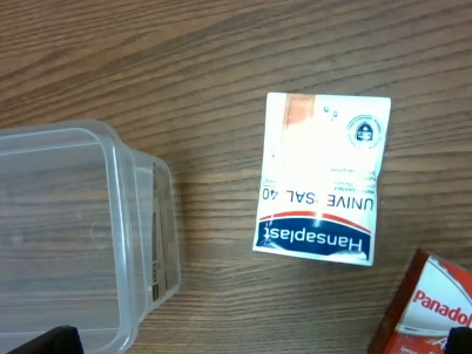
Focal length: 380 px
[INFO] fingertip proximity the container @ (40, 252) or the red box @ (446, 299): The red box
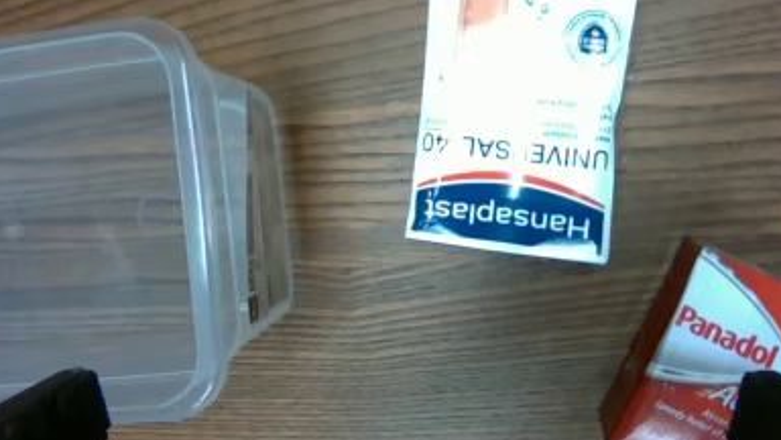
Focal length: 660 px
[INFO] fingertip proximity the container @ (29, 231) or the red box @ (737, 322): The red box
